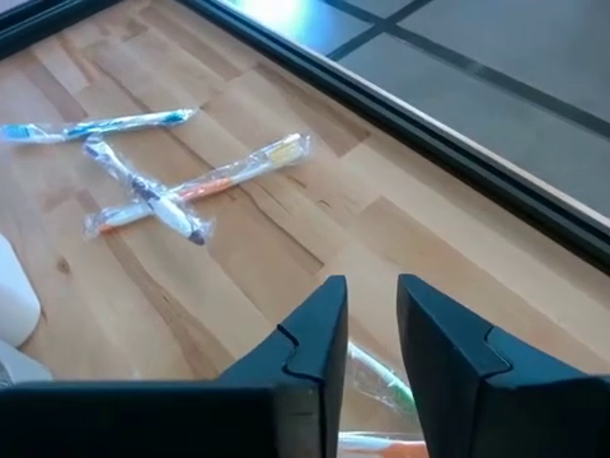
From the camera's viewpoint, the closer of pixel (40, 243) and pixel (581, 326) is pixel (581, 326).
From the camera's viewpoint, the closer of pixel (14, 327) and pixel (542, 313) is pixel (542, 313).
From the camera's viewpoint, the closer of pixel (121, 368) and pixel (408, 419) is pixel (408, 419).
